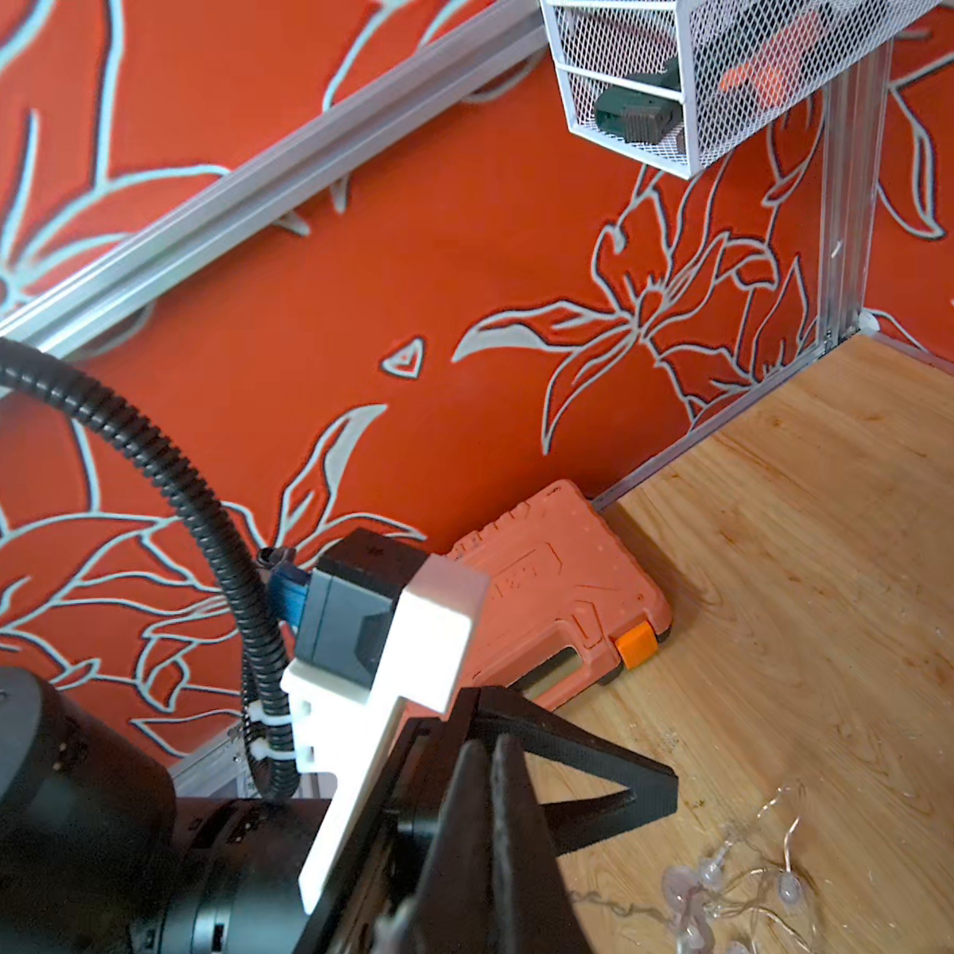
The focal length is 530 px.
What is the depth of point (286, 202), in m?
0.36
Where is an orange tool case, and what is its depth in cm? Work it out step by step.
Pixel: (575, 598)
Edges: (493, 522), (589, 684)
Size in pixels = √((589 − 493)² + (684 − 522)²) = 188 px
Physical size ≈ 18.8 cm
Depth = focal length × physical size ÷ size in pixels = 530 × 18.8 ÷ 188 = 53.0 cm
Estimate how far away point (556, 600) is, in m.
0.50
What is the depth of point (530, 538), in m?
0.56
